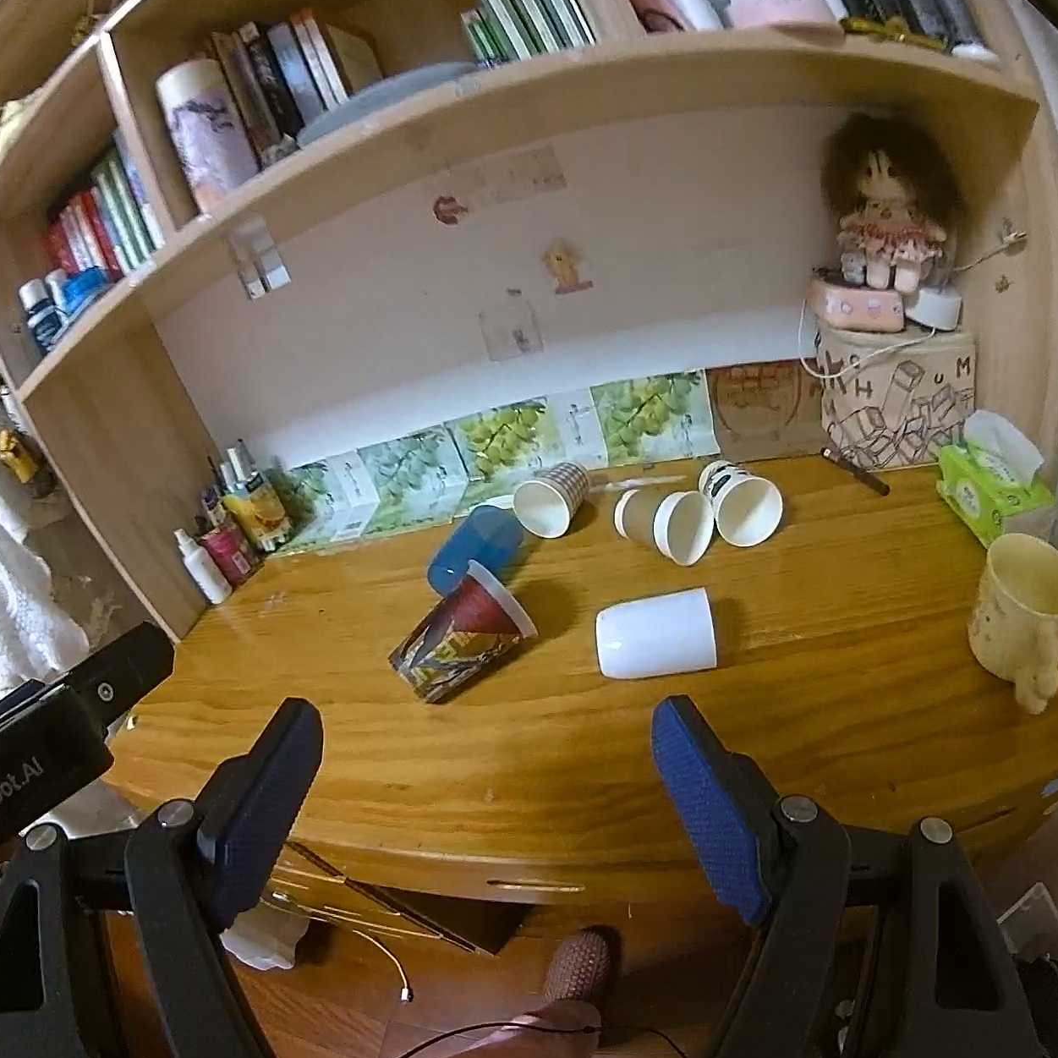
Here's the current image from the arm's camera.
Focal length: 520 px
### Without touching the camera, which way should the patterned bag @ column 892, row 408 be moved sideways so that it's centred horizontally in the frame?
left

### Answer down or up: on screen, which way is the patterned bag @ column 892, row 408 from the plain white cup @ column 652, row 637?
up

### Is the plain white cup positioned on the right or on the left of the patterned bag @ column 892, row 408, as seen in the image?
left

